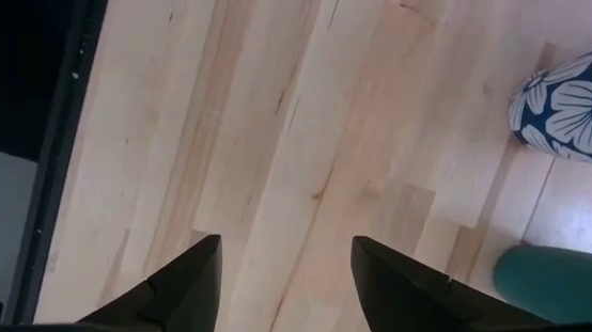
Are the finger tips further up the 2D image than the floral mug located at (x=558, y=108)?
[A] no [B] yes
A

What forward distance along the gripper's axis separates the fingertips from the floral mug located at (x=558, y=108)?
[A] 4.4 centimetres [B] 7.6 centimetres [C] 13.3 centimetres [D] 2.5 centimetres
C

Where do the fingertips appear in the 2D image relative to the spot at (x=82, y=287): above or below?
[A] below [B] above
B

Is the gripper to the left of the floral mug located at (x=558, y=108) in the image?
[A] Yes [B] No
A

